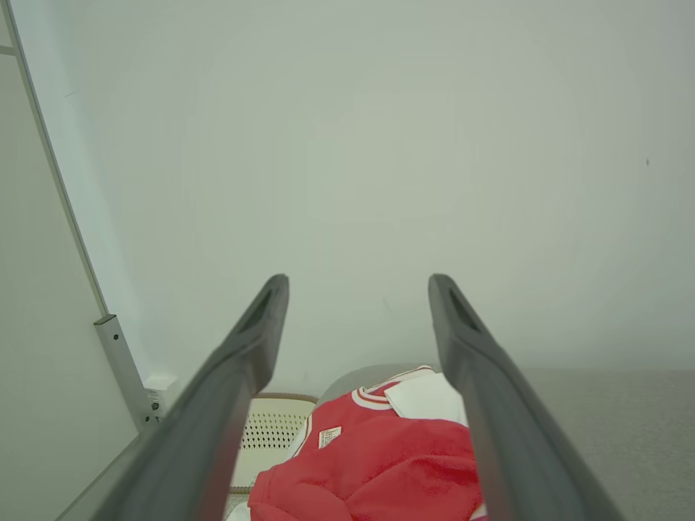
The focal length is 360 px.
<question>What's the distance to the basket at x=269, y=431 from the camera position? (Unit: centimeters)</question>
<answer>68.2</answer>
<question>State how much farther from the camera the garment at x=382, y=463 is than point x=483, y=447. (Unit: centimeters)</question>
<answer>20.3</answer>
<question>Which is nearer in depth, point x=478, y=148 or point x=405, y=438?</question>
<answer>point x=405, y=438</answer>
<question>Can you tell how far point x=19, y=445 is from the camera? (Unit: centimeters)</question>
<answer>59.3</answer>
